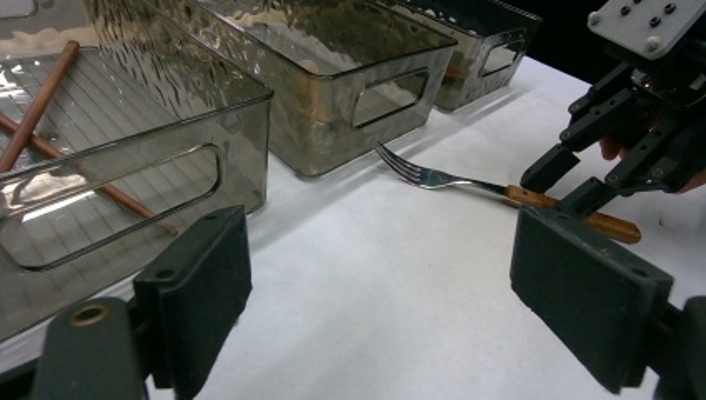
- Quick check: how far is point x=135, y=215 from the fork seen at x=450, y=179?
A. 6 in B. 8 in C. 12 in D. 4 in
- B. 8 in
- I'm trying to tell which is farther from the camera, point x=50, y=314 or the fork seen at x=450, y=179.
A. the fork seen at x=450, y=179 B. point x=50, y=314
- A. the fork seen at x=450, y=179
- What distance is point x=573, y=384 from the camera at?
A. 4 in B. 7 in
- B. 7 in
